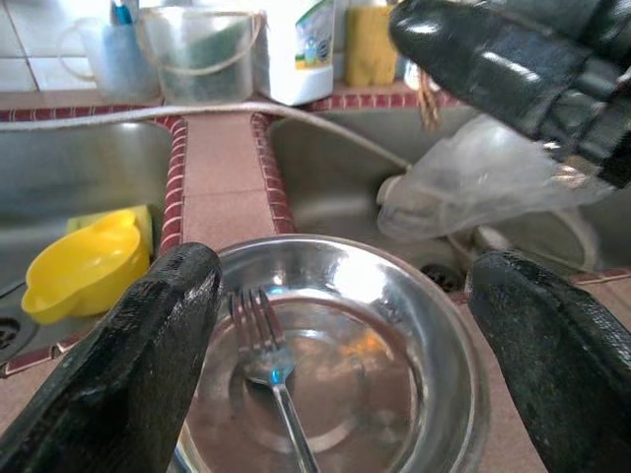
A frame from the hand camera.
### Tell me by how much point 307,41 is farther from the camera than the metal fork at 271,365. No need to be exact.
Roughly 23 centimetres farther from the camera.

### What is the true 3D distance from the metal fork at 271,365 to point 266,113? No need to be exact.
~33 centimetres

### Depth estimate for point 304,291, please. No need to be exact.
Point 304,291 sits about 22 centimetres away.

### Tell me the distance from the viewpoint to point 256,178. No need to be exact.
Close to 33 centimetres.

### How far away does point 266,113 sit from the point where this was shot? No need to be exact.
45 centimetres or so.

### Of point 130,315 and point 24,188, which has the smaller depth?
Point 130,315 is closest.

